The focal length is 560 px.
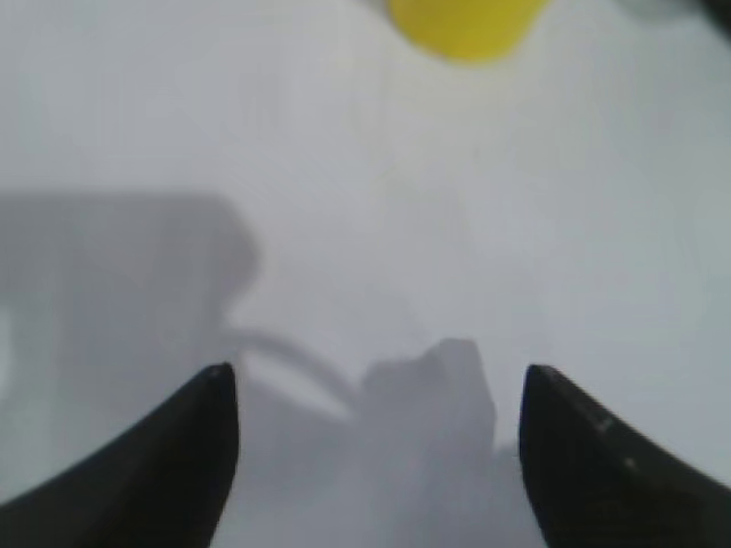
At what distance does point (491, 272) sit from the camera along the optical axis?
15.0cm

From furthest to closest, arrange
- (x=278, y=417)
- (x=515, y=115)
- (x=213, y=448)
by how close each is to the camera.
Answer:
(x=515, y=115), (x=278, y=417), (x=213, y=448)

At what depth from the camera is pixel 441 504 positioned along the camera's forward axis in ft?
0.42

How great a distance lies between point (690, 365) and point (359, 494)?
0.300 ft

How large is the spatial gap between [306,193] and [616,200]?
89mm

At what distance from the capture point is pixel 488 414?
135 millimetres

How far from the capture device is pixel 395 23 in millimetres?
178

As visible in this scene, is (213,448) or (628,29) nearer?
(213,448)

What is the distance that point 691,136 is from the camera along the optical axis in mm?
176

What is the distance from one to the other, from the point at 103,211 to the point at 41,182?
0.02 meters

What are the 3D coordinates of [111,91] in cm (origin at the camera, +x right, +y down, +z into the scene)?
(-7.0, -4.5, 15.5)

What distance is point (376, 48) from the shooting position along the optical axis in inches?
6.83

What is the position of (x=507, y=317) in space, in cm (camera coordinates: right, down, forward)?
(3.7, 1.6, 14.5)

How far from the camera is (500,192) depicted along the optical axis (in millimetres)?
160

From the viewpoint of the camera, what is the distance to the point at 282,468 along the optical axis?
0.411 ft

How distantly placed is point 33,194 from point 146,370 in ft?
0.18

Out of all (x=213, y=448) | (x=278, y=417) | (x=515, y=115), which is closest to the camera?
(x=213, y=448)

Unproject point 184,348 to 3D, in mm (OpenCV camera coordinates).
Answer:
(-42, 22, 132)

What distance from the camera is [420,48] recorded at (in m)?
0.17

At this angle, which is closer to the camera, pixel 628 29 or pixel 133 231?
pixel 133 231

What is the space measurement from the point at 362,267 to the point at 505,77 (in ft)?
0.26

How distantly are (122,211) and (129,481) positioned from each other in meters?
0.09

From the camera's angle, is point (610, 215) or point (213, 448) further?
point (610, 215)
